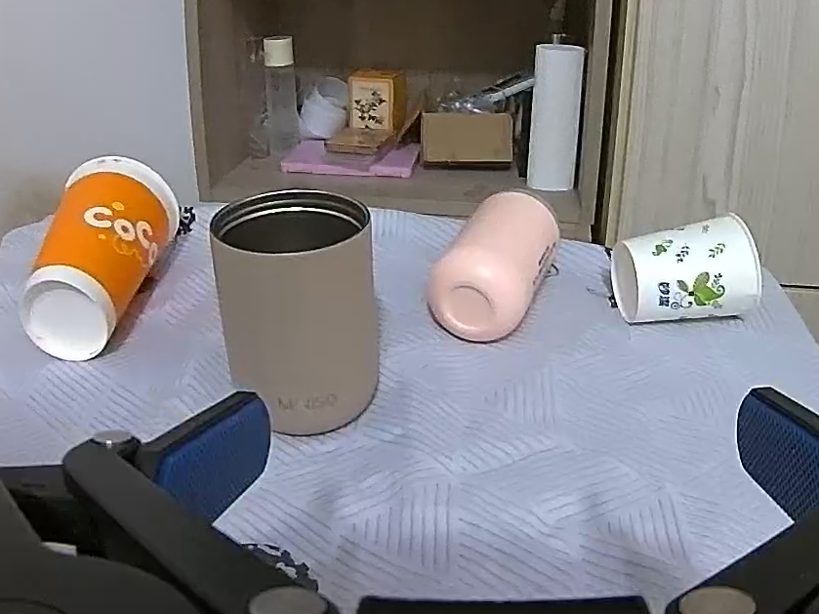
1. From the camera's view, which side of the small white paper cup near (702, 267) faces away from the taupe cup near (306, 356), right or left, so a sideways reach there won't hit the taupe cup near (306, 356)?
Right
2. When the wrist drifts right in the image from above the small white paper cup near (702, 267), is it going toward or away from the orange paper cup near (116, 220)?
Away from
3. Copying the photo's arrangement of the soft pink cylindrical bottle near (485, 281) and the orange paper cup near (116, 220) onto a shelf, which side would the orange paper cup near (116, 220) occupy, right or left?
Left
